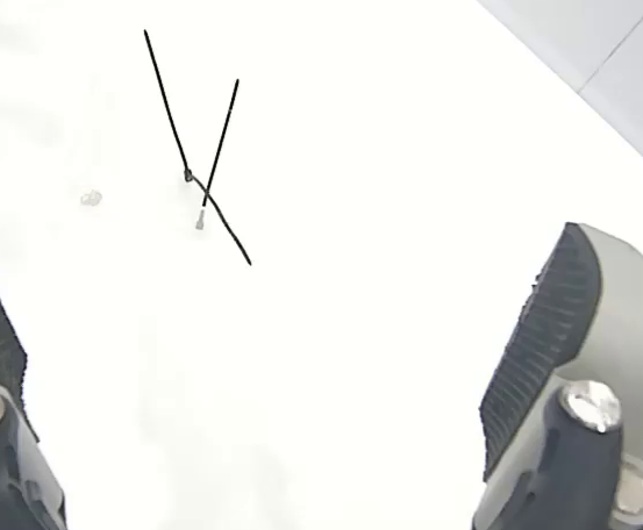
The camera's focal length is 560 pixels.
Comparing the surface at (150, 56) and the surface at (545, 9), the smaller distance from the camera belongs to the surface at (150, 56).
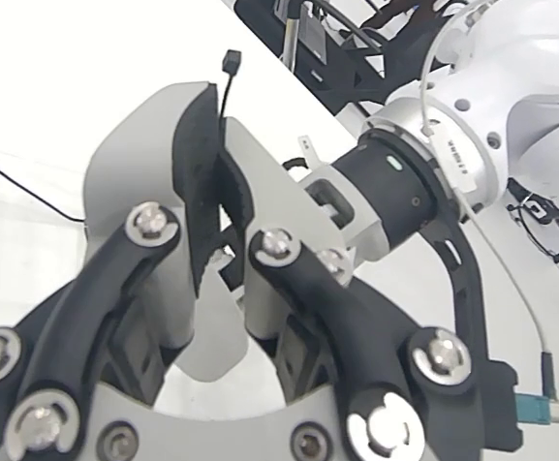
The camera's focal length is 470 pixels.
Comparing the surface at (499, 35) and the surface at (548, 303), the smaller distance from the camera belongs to the surface at (499, 35).
